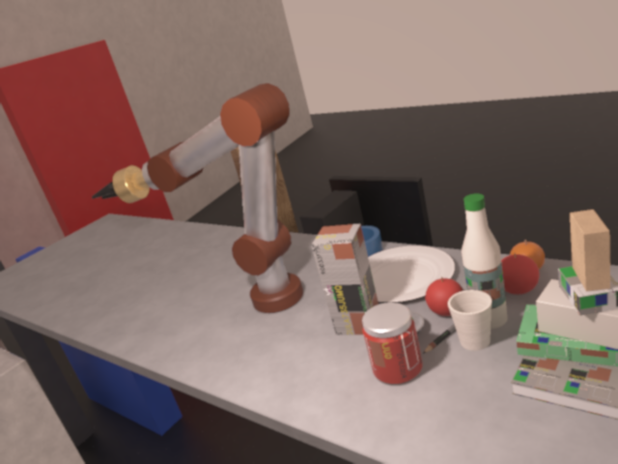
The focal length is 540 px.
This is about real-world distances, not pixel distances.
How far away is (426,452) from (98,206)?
241.0 centimetres

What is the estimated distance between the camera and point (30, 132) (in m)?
2.47

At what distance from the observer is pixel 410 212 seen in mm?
2653

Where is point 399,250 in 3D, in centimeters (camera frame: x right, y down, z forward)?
(20.1, 4.2, 120.8)

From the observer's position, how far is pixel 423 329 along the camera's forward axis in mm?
961

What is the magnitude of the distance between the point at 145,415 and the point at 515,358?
174.8cm

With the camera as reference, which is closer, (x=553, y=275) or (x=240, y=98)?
(x=240, y=98)

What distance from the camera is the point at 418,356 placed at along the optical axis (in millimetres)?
849

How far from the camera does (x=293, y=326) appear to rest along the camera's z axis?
1.07m

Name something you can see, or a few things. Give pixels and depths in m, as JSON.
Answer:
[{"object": "plate", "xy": [407, 272], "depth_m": 1.139}, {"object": "jar", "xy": [392, 343], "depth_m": 0.813}, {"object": "box", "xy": [588, 298], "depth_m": 0.723}, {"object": "pencil", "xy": [440, 338], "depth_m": 0.912}]

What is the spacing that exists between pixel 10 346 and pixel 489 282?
1.95 metres

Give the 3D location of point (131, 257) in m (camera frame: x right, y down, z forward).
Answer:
(-0.524, 0.076, 1.601)

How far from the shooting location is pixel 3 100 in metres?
2.40

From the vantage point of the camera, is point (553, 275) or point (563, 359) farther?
point (553, 275)

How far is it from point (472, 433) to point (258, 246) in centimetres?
52.1

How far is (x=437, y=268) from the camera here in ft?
3.66

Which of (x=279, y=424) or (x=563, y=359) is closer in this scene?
(x=563, y=359)

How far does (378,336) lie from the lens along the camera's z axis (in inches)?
32.20
